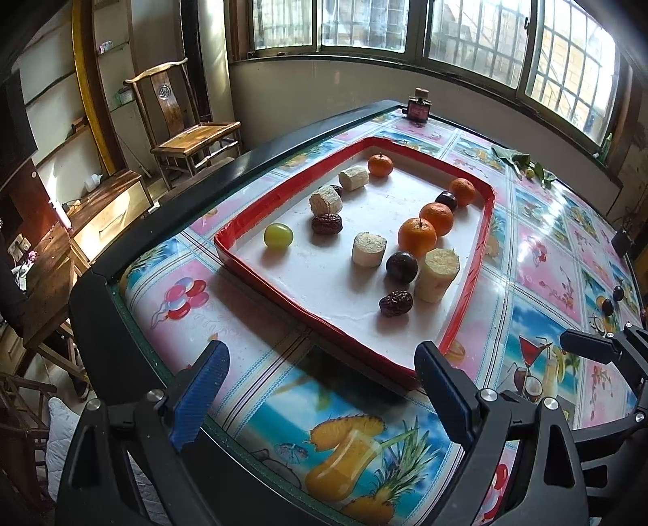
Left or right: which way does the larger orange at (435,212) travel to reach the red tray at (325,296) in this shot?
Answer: Left
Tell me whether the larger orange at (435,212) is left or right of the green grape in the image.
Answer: Right
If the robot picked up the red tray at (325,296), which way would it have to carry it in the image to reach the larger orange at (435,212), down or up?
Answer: Up
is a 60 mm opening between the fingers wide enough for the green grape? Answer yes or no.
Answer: Yes
